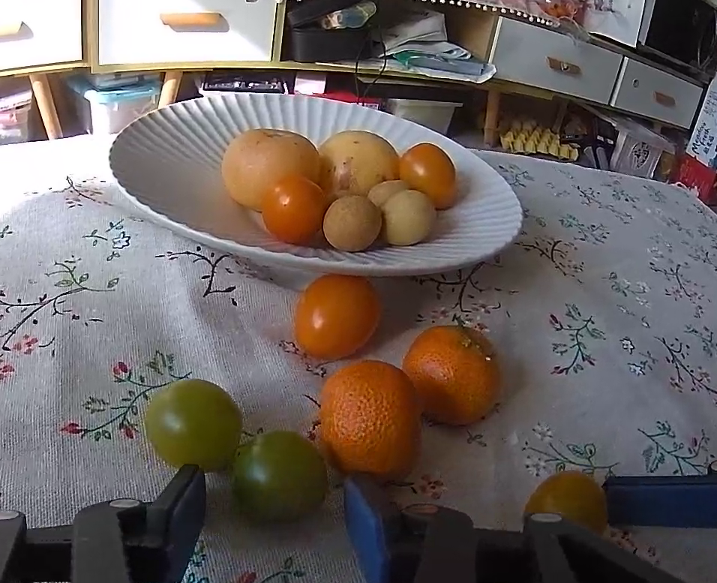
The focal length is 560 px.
1. Between the point at 306,46 and the point at 161,170, which is at greater depth? Reply in plain English.
The point at 306,46, I'd say.
2. I need to know: is the point at 446,227 nearer the camera than the point at 616,237 is?
Yes
3. please estimate depth for the point at 594,192
In inches, please. Reply in plain English.
That's 17.8 inches.
4. Camera distance of the point at 131,91? In inches, please. Reply in plain English.
Depth: 41.7 inches.
5. Is the point at 78,363 less than 3 inches out from the lens?
No
6. I'm wondering how far the point at 594,192 is from the point at 306,46. In inches, please. Reply in plain English.
32.7 inches
7. Not the pixel distance, the real one: how far is the point at 446,227 from the point at 131,91? In inches, please. Reply in plain English.
About 40.0 inches, straight-line.
